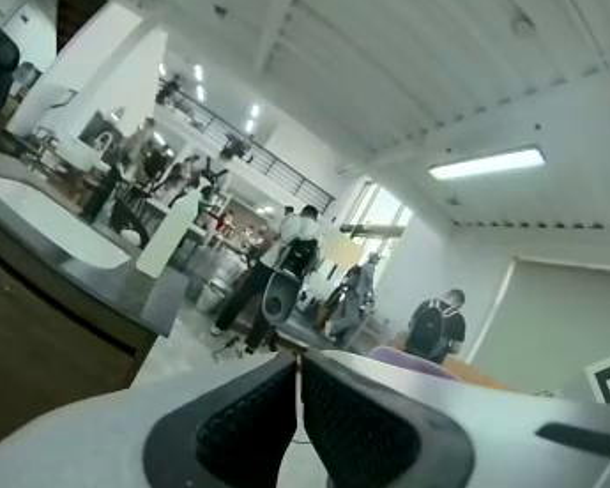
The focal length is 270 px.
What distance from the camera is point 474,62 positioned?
1.590 metres

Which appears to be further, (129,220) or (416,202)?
(416,202)

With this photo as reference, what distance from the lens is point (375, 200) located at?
6.111m

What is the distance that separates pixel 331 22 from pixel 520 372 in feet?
13.965

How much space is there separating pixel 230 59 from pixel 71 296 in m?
3.557

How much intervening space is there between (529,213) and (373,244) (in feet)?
10.714

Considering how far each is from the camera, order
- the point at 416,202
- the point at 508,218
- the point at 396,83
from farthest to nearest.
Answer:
the point at 416,202 → the point at 508,218 → the point at 396,83

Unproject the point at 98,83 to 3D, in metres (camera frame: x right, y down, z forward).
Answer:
(-2.533, -1.923, 2.418)

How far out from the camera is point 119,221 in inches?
81.31

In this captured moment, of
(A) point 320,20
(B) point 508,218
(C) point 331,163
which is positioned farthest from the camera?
(C) point 331,163

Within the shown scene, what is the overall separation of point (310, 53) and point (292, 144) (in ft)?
10.889

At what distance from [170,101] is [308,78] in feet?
12.708

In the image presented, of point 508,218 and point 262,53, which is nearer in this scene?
point 262,53

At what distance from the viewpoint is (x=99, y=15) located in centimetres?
236.4

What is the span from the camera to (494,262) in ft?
11.314

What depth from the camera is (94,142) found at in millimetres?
2681

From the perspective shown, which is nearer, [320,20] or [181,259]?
[320,20]

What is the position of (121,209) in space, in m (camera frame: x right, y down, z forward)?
(-1.623, -0.283, 2.059)

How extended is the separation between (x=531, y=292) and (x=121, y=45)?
6109 mm

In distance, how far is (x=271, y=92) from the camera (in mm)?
3154

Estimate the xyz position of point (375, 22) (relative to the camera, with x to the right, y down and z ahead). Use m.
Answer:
(0.592, -1.778, 1.719)

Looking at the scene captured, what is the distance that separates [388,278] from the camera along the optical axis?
5252 millimetres

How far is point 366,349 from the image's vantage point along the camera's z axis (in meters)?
4.259
